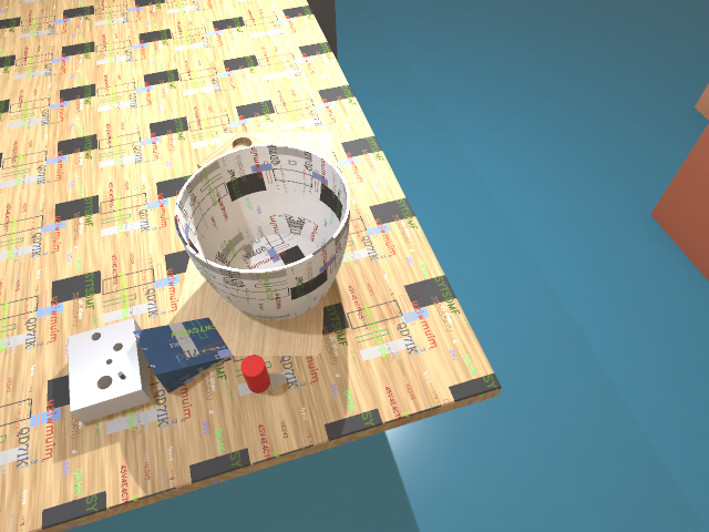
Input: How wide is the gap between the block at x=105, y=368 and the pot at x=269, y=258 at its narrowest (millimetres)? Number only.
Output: 108
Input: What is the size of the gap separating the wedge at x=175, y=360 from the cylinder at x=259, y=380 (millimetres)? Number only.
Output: 41
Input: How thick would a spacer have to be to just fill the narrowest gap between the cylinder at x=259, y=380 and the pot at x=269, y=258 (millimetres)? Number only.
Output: 60
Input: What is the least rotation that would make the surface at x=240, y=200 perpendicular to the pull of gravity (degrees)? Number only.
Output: 79
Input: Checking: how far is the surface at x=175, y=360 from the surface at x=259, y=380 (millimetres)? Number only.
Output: 110
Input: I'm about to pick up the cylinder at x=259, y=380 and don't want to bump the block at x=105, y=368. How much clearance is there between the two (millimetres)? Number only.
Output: 121
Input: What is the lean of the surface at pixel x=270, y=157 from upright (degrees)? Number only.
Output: 2
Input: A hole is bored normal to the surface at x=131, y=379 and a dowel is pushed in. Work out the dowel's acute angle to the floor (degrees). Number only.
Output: 89
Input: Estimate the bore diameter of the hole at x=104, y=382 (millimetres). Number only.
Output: 18
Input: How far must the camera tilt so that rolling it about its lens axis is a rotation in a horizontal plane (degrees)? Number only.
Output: 37
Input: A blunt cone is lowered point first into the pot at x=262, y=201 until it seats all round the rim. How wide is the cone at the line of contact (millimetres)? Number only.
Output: 210
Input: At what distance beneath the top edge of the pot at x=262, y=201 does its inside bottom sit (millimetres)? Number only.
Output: 153
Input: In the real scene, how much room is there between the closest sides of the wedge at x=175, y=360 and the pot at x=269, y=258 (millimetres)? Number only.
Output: 36
